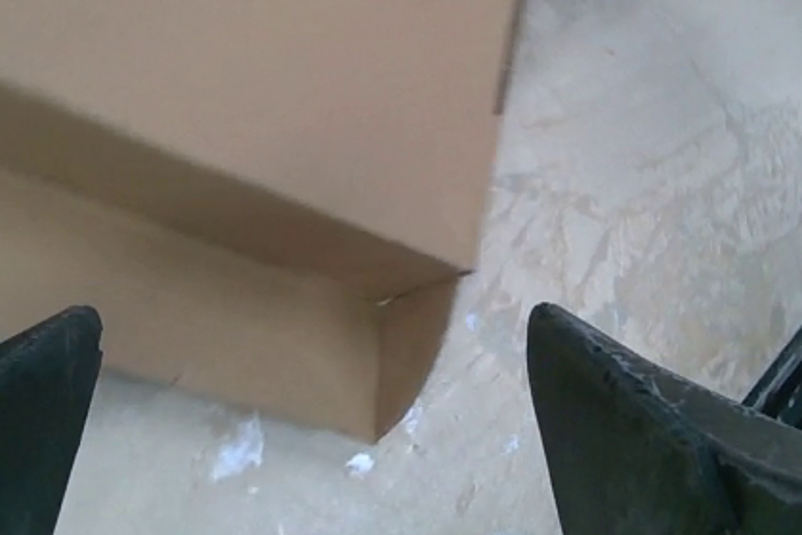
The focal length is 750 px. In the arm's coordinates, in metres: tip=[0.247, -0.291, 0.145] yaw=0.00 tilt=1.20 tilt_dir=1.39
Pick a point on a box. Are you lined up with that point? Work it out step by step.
Box: pixel (121, 21)
Where the gripper would land if lowered straight down: (178, 377)
Offset right in the image ≈ -0.036 m
Offset up in the image ≈ 0.095 m
Image right, in the arm's axes = (cos(yaw), sin(yaw)) = (cos(0.00), sin(0.00)) = (1.000, 0.000)
Image up, in the arm's axes = (-sin(yaw), cos(yaw)) = (0.000, 1.000)
Move = offset right · image right + offset up · image up = -0.036 · (1.000, 0.000) + 0.095 · (0.000, 1.000) = (-0.036, 0.095) m
Target = tip + move = (0.247, -0.291) + (-0.036, 0.095) = (0.211, -0.196) m
Length of the move = √((-0.036)² + 0.095²) = 0.102 m
Lined up (within 0.02 m)? 0.102 ≥ 0.02, so no
